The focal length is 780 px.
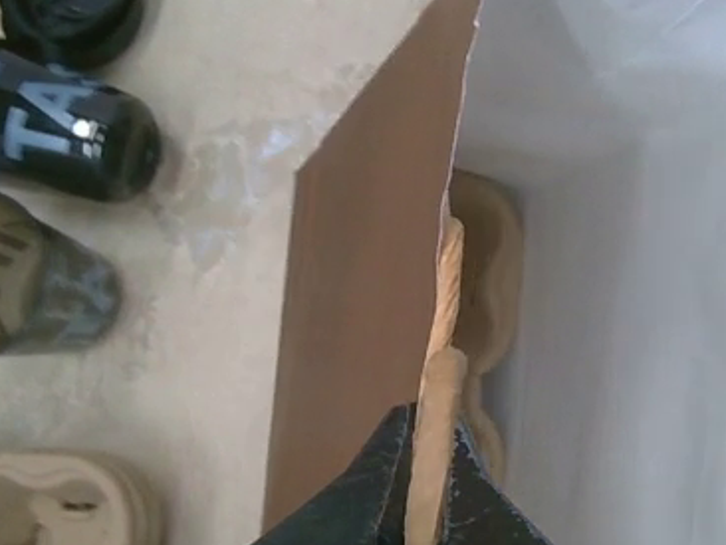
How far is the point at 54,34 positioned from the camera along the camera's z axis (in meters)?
0.52

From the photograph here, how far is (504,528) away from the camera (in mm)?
87

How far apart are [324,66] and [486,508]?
426 millimetres

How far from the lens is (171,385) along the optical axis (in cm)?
47.5

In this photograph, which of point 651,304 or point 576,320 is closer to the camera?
point 651,304

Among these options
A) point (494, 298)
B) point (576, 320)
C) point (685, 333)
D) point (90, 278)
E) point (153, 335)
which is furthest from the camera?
point (153, 335)

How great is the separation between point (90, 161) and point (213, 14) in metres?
0.13

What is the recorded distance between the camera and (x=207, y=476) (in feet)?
1.51

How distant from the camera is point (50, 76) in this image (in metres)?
0.45

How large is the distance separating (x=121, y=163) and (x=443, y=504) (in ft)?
1.32

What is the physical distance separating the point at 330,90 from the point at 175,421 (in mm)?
219

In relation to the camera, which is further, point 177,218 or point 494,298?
point 177,218

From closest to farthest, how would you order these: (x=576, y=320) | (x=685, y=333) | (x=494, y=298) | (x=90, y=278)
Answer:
(x=685, y=333) → (x=576, y=320) → (x=494, y=298) → (x=90, y=278)

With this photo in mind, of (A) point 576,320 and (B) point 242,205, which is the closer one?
(A) point 576,320

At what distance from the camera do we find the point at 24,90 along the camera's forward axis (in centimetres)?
44.6

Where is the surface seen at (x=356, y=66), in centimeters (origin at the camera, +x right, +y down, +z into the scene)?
(-0.3, -12.6, 48.1)

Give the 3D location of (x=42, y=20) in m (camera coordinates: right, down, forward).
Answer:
(-0.200, -0.159, 0.523)

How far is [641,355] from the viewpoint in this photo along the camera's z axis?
0.28 meters

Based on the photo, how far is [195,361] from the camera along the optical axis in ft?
1.55

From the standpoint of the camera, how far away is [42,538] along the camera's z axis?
443 mm

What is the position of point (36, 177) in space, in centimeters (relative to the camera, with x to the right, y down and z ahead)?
(-17.8, -5.2, 45.7)

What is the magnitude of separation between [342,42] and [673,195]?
275 millimetres

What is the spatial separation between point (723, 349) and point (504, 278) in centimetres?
14.2
